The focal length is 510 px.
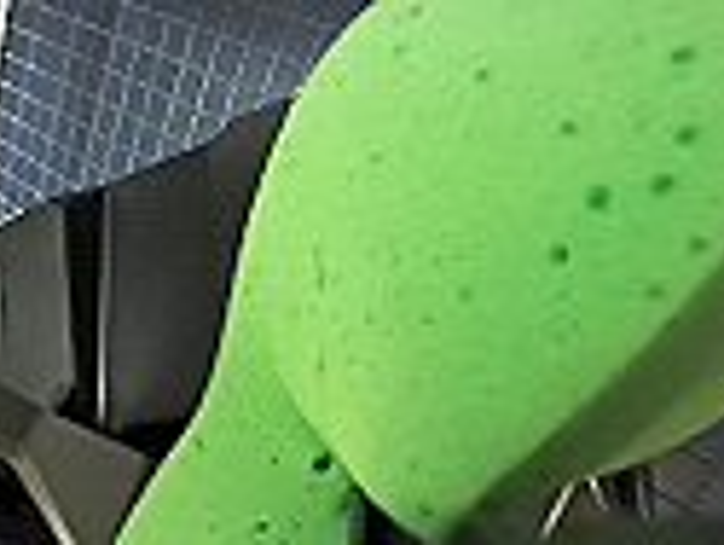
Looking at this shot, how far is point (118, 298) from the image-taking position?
1.557 ft

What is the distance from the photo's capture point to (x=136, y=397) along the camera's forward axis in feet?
1.476

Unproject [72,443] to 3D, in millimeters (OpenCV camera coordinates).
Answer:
(-168, 99, 276)

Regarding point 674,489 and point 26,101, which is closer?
point 674,489

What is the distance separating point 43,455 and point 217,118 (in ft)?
1.784

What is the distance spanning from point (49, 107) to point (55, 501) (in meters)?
0.844

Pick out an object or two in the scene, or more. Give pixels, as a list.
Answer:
- sponge [489,263]

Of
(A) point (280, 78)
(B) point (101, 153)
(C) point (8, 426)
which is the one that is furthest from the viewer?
(B) point (101, 153)

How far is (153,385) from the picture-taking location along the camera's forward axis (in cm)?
44.1

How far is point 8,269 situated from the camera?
1.645 ft

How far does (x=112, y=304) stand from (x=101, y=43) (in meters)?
0.551

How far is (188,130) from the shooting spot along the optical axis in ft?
2.390

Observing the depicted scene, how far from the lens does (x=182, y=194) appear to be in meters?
0.448

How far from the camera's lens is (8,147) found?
934mm

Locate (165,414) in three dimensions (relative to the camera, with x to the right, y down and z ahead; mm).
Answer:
(-175, 126, 433)

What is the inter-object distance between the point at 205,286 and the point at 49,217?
19.8cm

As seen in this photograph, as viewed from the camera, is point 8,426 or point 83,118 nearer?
point 8,426

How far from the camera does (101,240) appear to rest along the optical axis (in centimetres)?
49.4
